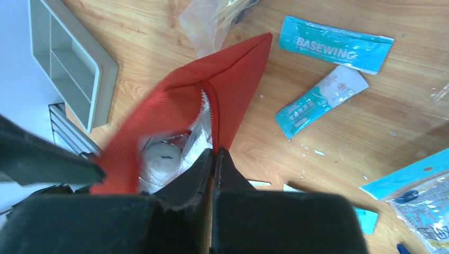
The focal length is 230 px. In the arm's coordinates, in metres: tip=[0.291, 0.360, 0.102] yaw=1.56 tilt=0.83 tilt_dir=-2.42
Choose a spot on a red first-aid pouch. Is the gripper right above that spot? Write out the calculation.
Red first-aid pouch: pixel (225, 74)
Spot straight below the gripper: (270, 123)
Offset right in the picture ~ 0.002 m
Offset up in the picture ~ 0.049 m
Picture right, in the arm's axes = (cos(yaw), sin(yaw)) = (cos(1.56), sin(1.56)) = (0.011, 1.000)
Picture up, in the arm's axes = (-sin(yaw), cos(yaw)) = (-1.000, 0.011)
Move = offset right * picture right + offset up * picture up = 0.002 * (0.011, 1.000) + 0.049 * (-1.000, 0.011) = (-0.049, 0.003) m
Goal = tip + move = (0.291, 0.360) + (-0.049, 0.003) = (0.242, 0.363) m
Distance to move = sqrt((-0.049)**2 + 0.003**2) = 0.049 m
Lined up (within 0.02 m)? 0.049 >= 0.02, so no
